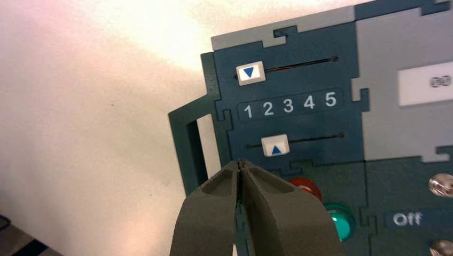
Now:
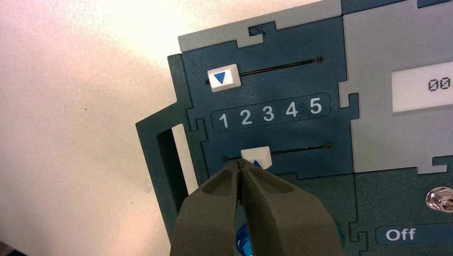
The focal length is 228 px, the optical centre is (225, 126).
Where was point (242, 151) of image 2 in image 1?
[262, 139]
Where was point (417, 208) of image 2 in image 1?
[422, 194]
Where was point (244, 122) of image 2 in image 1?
[266, 113]
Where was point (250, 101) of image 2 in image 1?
[273, 94]
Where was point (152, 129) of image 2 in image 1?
[182, 119]
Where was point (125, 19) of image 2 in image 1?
[154, 24]
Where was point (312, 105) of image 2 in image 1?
[327, 99]
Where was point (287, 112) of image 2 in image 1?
[305, 105]
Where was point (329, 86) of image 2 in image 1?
[342, 82]
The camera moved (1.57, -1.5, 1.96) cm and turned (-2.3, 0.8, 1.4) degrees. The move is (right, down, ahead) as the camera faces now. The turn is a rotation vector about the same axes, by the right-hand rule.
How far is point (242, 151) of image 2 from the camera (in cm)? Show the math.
Same point in image 1: (262, 139)
Lens distortion: small
Without the rotation = (262, 139) rotated by (2.3, -0.8, -1.4) degrees = (259, 129)
Disparity in y = 129 - 151 = -22 px
Pixels from centre = 129 - 126 = 3 px
Depth = (focal length × move down - pixels from centre × move ahead) / disparity = (228 × (-1.5) - 3 × 1.96) / (-22) = (-342 - 5.88) / (-22) = -347.88 / (-22) = 15.8 cm
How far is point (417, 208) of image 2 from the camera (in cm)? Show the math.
Same point in image 1: (422, 194)
Lens distortion: small
Without the rotation = (422, 194) rotated by (2.3, -0.8, -1.4) degrees = (416, 179)
Disparity in y = 179 - 208 = -29 px
Pixels from centre = 179 - 126 = 53 px
Depth = (focal length × move down - pixels from centre × move ahead) / disparity = (228 × (-1.5) - 53 × 1.96) / (-29) = (-342 - 103.88) / (-29) = -445.88 / (-29) = 15.4 cm
